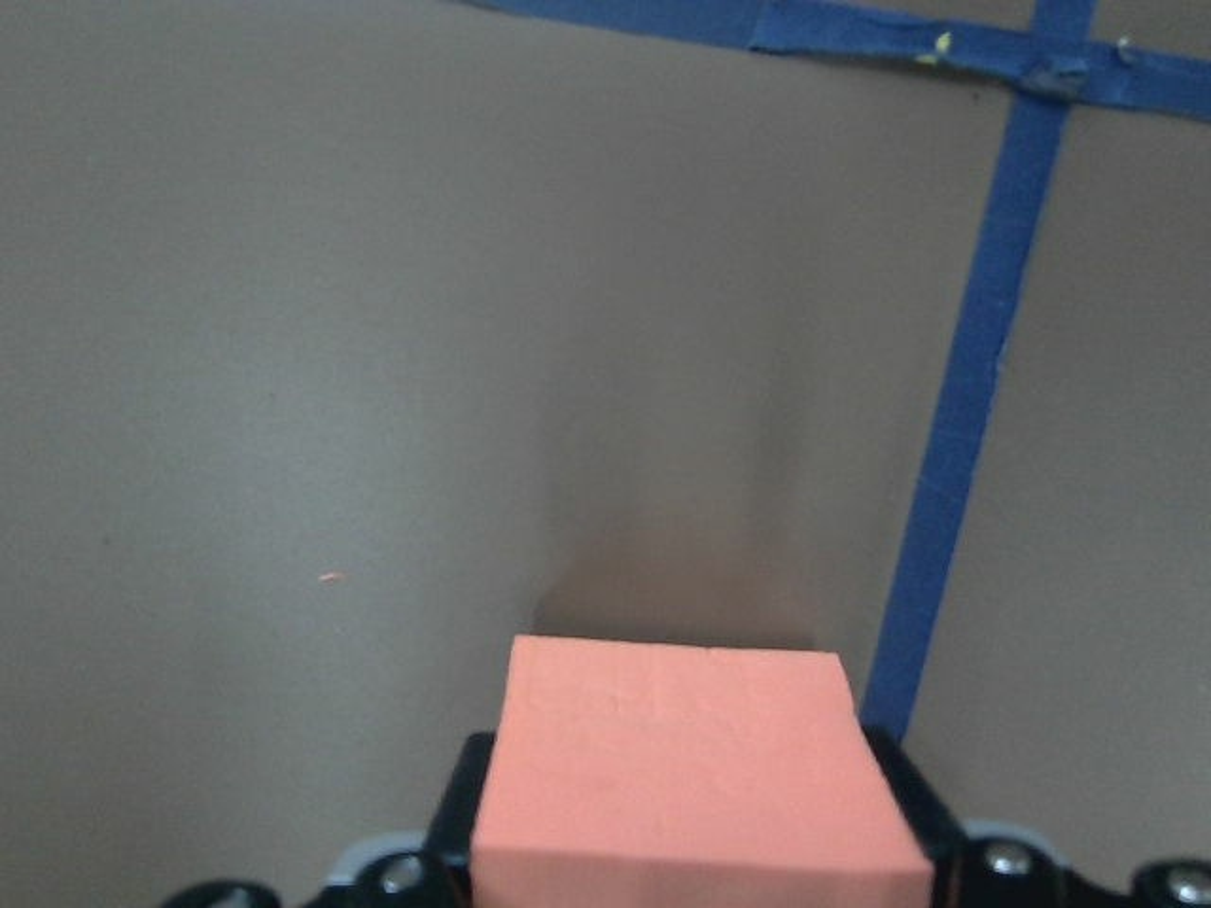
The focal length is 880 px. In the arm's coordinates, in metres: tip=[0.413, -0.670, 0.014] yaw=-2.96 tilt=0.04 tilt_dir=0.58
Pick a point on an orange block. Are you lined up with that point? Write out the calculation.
Orange block: pixel (666, 776)
Going straight down, the gripper lands at: (671, 735)
Error right in the picture: about -0.002 m
Error up in the picture: about 0.018 m (measured parallel to the ground, though from here the point appears below the landing spot)
Picture right, in the arm's axes = (cos(yaw), sin(yaw)) = (cos(-2.96), sin(-2.96)) = (-0.984, -0.181)
Picture up, in the arm's axes = (-sin(yaw), cos(yaw)) = (0.181, -0.984)
Move = error right * picture right + error up * picture up = -0.002 * (-0.984, -0.181) + 0.018 * (0.181, -0.984) = (0.005, -0.017) m
Target = tip + move = (0.413, -0.670) + (0.005, -0.017) = (0.418, -0.687) m
Length of the move = sqrt(0.005^2 + (-0.017)^2) = 0.018 m
Lined up (within 0.02 m)? 0.018 < 0.02, so yes
